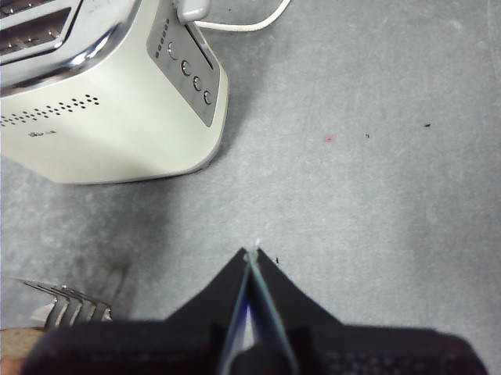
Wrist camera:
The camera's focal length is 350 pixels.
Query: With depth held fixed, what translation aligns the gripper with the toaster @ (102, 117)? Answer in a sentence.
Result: Go 12.5 centimetres left and 2.1 centimetres up.
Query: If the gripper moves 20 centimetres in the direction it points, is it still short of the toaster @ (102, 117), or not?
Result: No
